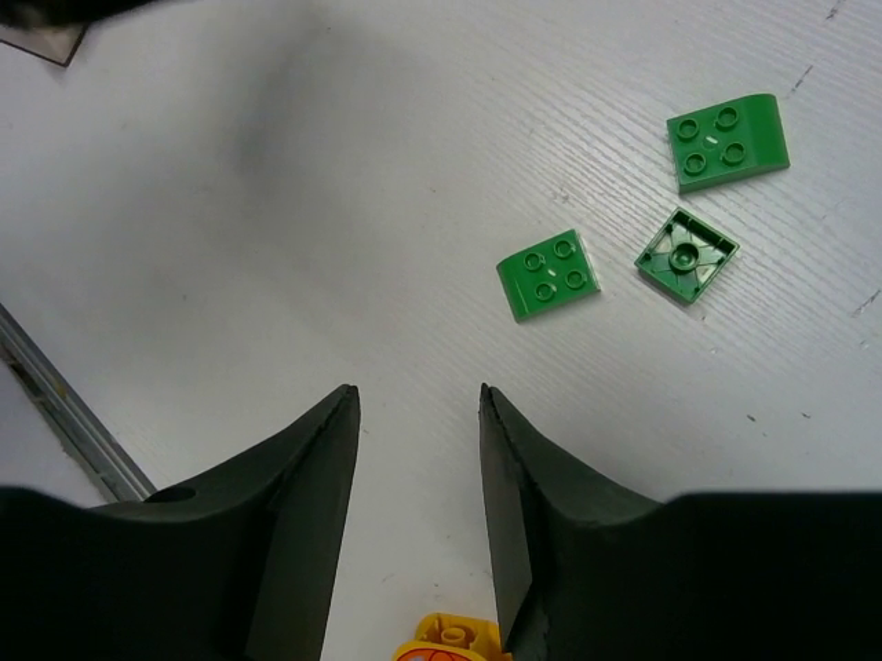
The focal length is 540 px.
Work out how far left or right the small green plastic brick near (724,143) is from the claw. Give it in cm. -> Right: 13.1cm
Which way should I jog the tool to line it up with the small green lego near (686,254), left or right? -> Right
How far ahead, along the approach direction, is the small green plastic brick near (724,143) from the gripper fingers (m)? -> 0.136m
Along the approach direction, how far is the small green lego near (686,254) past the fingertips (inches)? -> 4.3in
